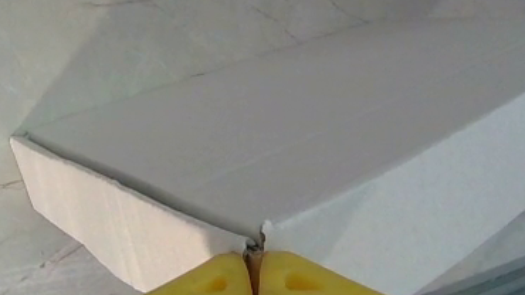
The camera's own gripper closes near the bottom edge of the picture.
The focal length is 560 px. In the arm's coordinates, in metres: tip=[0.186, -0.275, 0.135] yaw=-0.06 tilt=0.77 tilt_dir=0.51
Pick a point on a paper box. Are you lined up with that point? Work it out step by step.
Paper box: pixel (373, 118)
Going straight down, the gripper lands at: (154, 233)
Gap right in the picture ≈ 0.058 m
Gap up in the picture ≈ 0.021 m
Picture right, in the arm's axes = (cos(yaw), sin(yaw)) = (cos(-0.06), sin(-0.06)) = (0.998, -0.060)
Picture up, in the arm's axes = (-sin(yaw), cos(yaw)) = (0.060, 0.998)
Move = gap right × picture right + gap up × picture up = 0.058 × (0.998, -0.060) + 0.021 × (0.060, 0.998) = (0.059, 0.017) m
Target = tip + move = (0.186, -0.275) + (0.059, 0.017) = (0.245, -0.258) m
Length of the move = √(0.059² + 0.017²) = 0.061 m
Lined up (within 0.02 m)? 0.061 ≥ 0.02, so no
